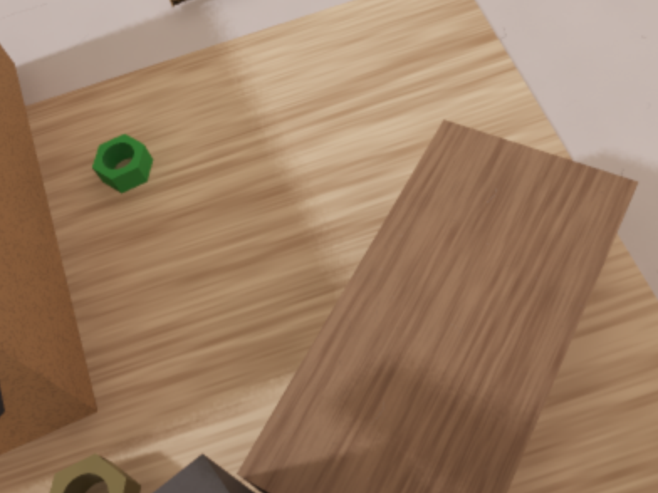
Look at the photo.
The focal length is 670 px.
Which has the larger distance to the camera, the nut at (74, 492) or the spot at pixel (501, 388)?
[A] the spot at pixel (501, 388)
[B] the nut at (74, 492)
B

Estimate, in the real 3D scene, the distance from the block at (442, 356) to the nut at (74, 492).
[A] 17 centimeters
[B] 10 centimeters
B

Between the spot at pixel (99, 203) and the spot at pixel (183, 188), how far is it, in cm? A rough figure will do.
3 centimeters.

